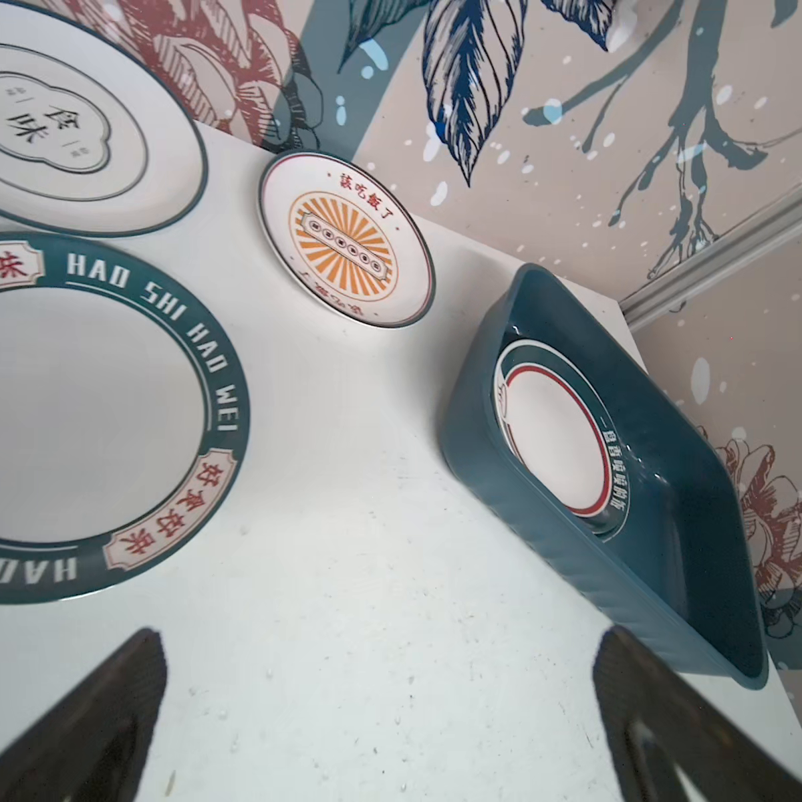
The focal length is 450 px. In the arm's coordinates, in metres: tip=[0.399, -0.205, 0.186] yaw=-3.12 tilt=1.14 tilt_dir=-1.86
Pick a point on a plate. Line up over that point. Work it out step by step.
Plate: pixel (13, 393)
Where the gripper would land: (176, 687)
Error right in the image ~ -0.105 m
Error up in the image ~ 0.114 m
Image right, in the arm's axes = (cos(yaw), sin(yaw)) = (cos(-3.12), sin(-3.12)) = (-1.000, -0.022)
Image up, in the arm's axes = (-sin(yaw), cos(yaw)) = (0.022, -1.000)
Move = error right * image right + error up * image up = -0.105 * (-1.000, -0.022) + 0.114 * (0.022, -1.000) = (0.108, -0.112) m
Target = tip + move = (0.399, -0.205) + (0.108, -0.112) = (0.507, -0.317) m
Distance to move = sqrt(0.108**2 + (-0.112)**2) = 0.156 m
Lined up before the move (within 0.02 m)? 0.156 >= 0.02, so no
